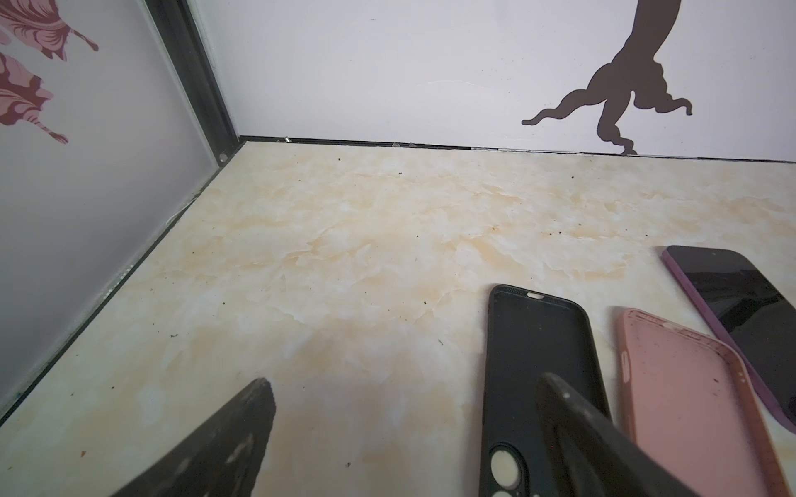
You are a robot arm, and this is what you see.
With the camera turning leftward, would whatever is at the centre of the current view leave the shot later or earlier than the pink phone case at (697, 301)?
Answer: later
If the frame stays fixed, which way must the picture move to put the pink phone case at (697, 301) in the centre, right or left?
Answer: left
